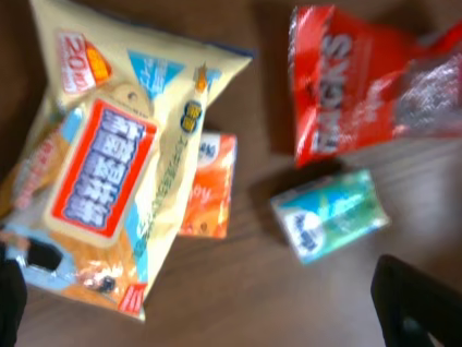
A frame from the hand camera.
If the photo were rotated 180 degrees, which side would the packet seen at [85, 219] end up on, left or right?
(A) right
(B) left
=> (A) right
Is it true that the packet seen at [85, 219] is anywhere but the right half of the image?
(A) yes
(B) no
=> (A) yes
